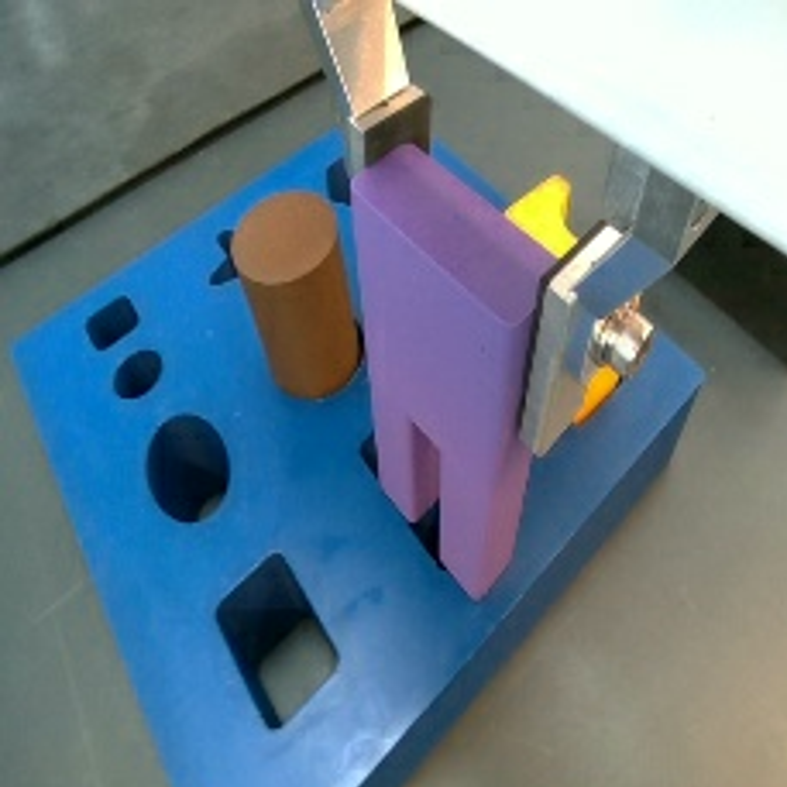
If you number the objects in this photo along a horizontal line so that the brown cylinder at (286,252) gets a larger number than the purple block at (448,283), do you start counting from the left or right?
=> Right
Is the brown cylinder at (286,252) the wrong answer to 'which is more to the right in this image, the brown cylinder at (286,252) or the purple block at (448,283)?'
=> Yes
